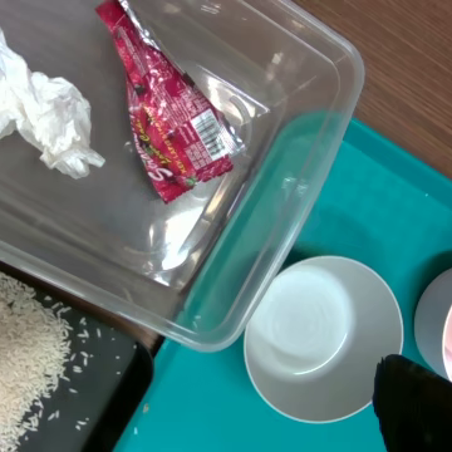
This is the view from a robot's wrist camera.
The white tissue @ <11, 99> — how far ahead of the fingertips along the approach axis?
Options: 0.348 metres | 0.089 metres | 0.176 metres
0.176 metres
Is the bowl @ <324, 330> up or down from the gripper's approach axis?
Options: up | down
down
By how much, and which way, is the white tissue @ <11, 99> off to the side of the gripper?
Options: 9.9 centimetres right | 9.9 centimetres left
9.9 centimetres left
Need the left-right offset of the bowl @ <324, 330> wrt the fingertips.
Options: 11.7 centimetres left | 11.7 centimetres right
11.7 centimetres right
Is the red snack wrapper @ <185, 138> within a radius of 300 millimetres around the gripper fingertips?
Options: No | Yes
Yes
